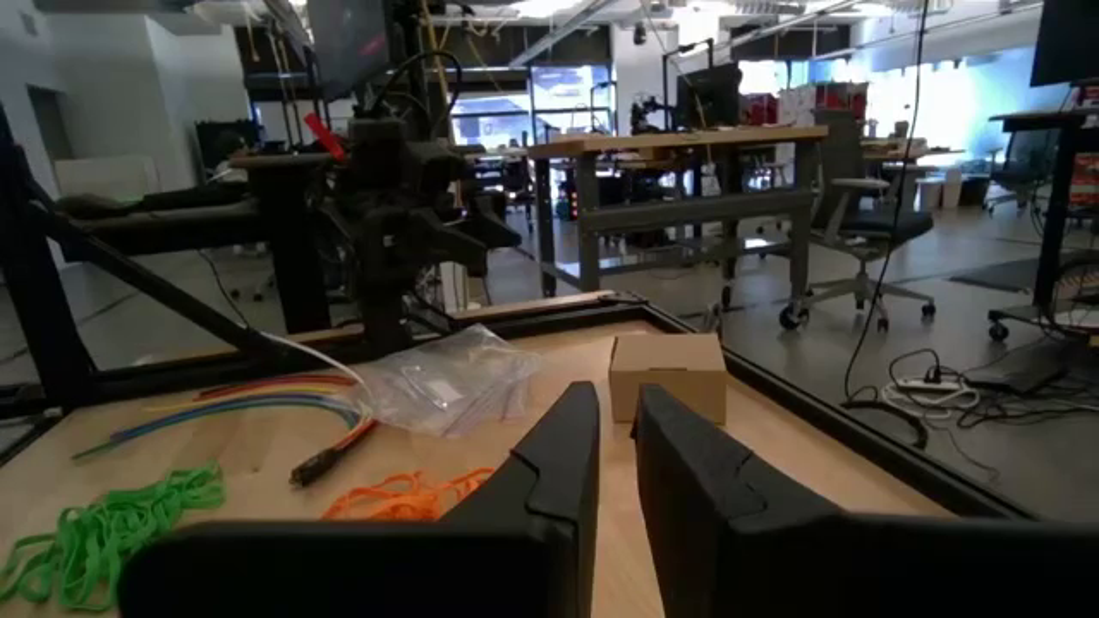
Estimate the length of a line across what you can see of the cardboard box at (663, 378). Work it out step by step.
Actual span ~ 10.2 cm
Endpoints: (610, 378), (725, 378)
Apparent span = 725 - 610 = 115 px
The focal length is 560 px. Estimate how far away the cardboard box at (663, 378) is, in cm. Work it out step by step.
Depth = focal length * actual span / apparent span = 560 * 10.2 / 115 = 49.7 cm
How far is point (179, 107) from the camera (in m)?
5.23
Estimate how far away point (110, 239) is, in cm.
89.5
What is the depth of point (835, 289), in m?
3.25
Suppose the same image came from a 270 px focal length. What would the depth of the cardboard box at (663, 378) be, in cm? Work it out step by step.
Depth = focal length * actual span / apparent span = 270 * 10.2 / 115 = 23.9 cm
